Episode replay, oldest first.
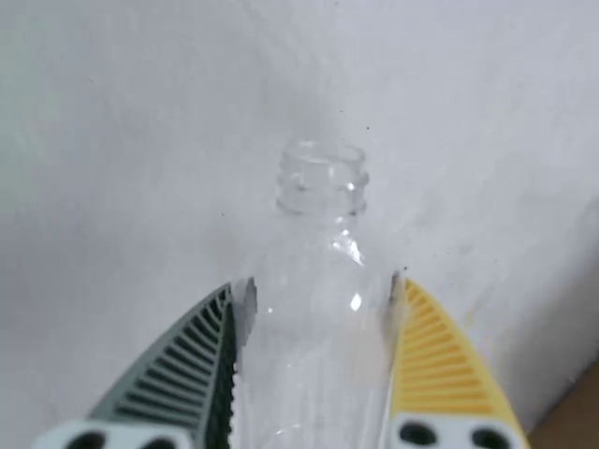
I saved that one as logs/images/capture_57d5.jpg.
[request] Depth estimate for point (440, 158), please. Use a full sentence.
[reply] From the viewpoint of this photo, point (440, 158) is 16.9 centimeters away.
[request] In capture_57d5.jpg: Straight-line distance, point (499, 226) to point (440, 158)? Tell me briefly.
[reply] Straight-line distance, point (499, 226) to point (440, 158): 3.8 centimeters.
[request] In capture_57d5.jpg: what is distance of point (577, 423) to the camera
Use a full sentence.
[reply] The distance between the lens and point (577, 423) is 17.0 centimeters.
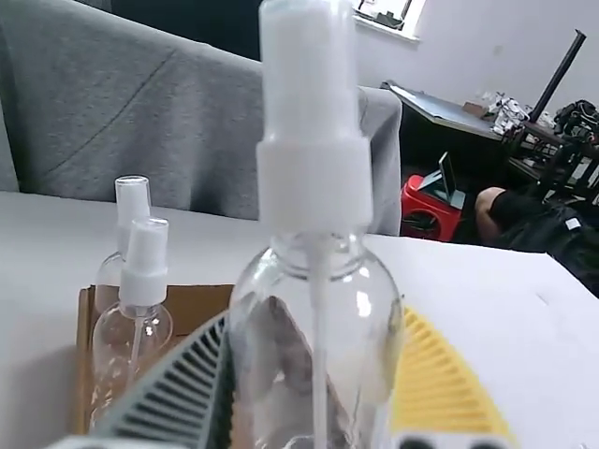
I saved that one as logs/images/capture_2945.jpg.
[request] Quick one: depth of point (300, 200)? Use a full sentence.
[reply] From the viewpoint of this photo, point (300, 200) is 8.9 centimeters away.
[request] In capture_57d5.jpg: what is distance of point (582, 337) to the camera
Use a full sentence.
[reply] The distance from the camera to point (582, 337) is 18.4 centimeters.
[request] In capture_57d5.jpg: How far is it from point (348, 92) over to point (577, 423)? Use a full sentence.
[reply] The estimated distance from point (577, 423) to point (348, 92) is 16.2 centimeters.
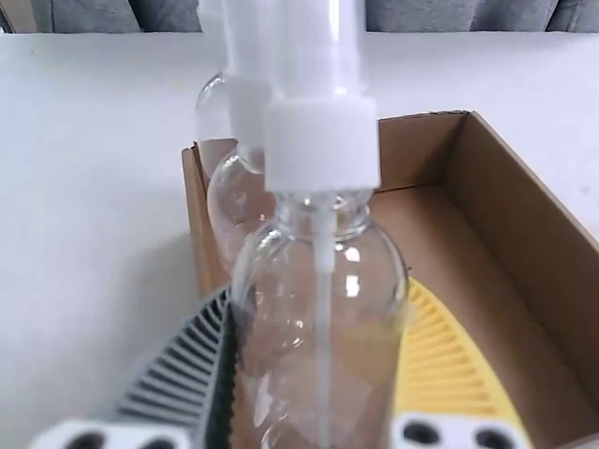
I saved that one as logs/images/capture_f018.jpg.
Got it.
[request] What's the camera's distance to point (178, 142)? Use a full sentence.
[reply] The depth of point (178, 142) is 35.3 centimeters.
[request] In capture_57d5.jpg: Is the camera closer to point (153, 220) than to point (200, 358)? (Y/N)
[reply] N
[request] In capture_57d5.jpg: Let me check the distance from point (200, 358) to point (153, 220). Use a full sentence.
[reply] The distance of point (200, 358) from point (153, 220) is about 8.2 centimeters.
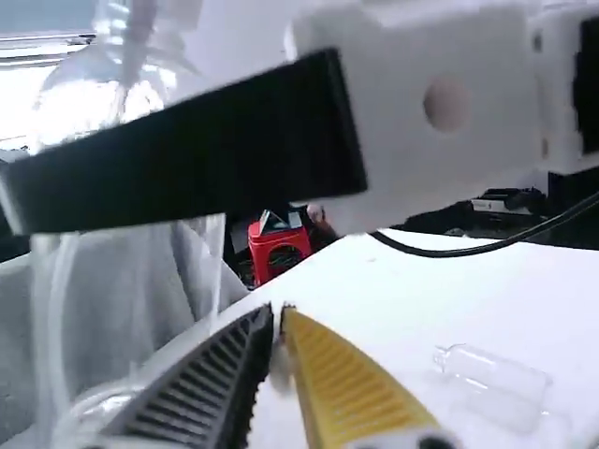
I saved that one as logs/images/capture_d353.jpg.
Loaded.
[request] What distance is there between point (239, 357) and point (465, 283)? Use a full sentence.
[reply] The actual distance between point (239, 357) and point (465, 283) is close to 51.9 centimeters.
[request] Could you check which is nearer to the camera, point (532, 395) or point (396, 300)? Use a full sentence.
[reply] Comparing point (532, 395) with point (396, 300), the nearer to the camera is point (532, 395).
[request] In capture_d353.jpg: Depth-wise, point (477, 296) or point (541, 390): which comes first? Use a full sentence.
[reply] Checking point (477, 296) against point (541, 390), the one with less depth is point (541, 390).
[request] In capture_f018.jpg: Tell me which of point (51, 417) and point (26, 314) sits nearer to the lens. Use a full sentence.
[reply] Of point (51, 417) and point (26, 314), the shallower in depth is point (51, 417).
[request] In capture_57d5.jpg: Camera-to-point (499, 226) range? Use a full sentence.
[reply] Measured from the camera, point (499, 226) is 17.5 centimeters away.
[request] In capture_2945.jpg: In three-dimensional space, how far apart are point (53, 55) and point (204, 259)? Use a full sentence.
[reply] Going straight from point (53, 55) to point (204, 259) covers 25.9 centimeters.
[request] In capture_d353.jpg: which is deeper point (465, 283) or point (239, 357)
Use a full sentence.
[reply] Of point (465, 283) and point (239, 357), the more remote from the camera is point (465, 283).
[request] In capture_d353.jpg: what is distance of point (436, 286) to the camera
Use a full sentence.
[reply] Point (436, 286) is at a depth of 57.8 centimeters.
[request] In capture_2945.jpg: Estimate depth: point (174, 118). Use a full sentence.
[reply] The depth at point (174, 118) is 49.5 centimeters.
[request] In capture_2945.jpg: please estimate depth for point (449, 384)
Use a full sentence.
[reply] From where the picture was taken, point (449, 384) is about 8.6 centimeters away.
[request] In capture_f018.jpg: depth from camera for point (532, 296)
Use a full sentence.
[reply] By my estimate, point (532, 296) is 24.6 centimeters from the camera.
